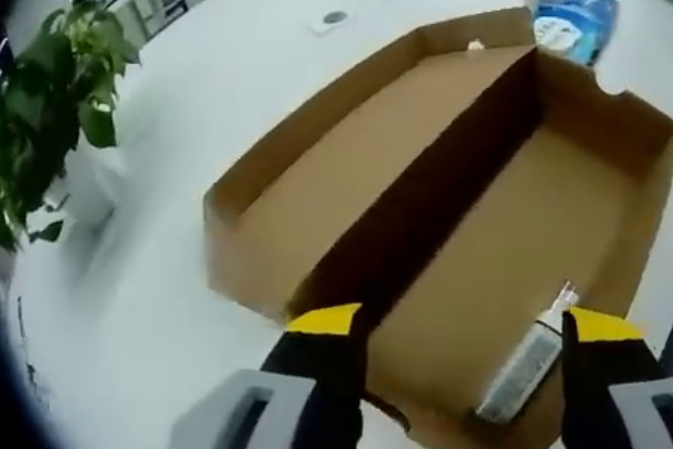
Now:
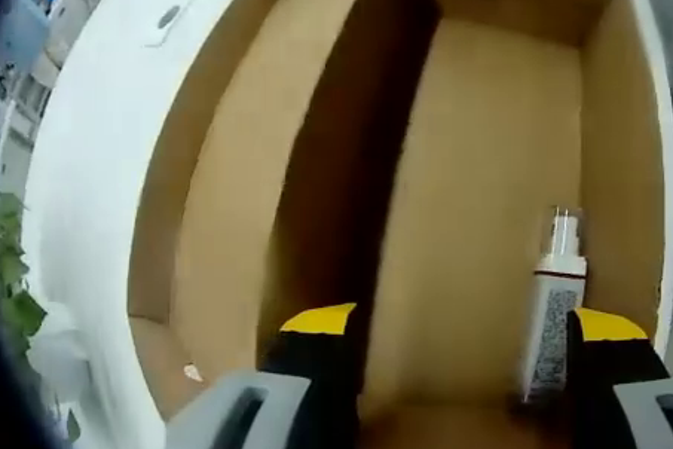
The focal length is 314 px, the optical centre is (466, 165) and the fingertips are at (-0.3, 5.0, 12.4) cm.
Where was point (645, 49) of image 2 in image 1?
[672, 185]
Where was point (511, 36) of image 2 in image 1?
[587, 154]
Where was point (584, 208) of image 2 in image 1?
[588, 295]
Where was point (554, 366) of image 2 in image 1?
[513, 395]
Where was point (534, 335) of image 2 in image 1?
[509, 364]
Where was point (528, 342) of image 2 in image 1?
[502, 368]
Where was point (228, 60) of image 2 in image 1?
[373, 83]
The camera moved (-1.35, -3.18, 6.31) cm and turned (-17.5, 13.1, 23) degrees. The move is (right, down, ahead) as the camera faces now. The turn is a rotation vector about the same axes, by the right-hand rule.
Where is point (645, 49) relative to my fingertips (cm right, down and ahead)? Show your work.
In image 1: (672, 185)
Lens distortion: too large to triangulate
Estimated depth ≈ 14.1 cm
Right of the camera ≈ 9.7 cm
Down from the camera ≈ -6.2 cm
From the fingertips = (right, down, depth) − fingertips = (9.7, -6.2, 14.1) − (-0.3, 5.0, 12.4) = (10.0, -11.2, 1.7) cm
Between the fingers? no
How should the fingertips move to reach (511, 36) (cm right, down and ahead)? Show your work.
In image 1: (587, 154)
Lens distortion: too large to triangulate
Estimated depth ≈ 24.1 cm
Right of the camera ≈ 3.7 cm
Down from the camera ≈ -10.6 cm
From the fingertips = (right, down, depth) − fingertips = (3.7, -10.6, 24.1) − (-0.3, 5.0, 12.4) = (4.0, -15.6, 11.7) cm
Between the fingers? no
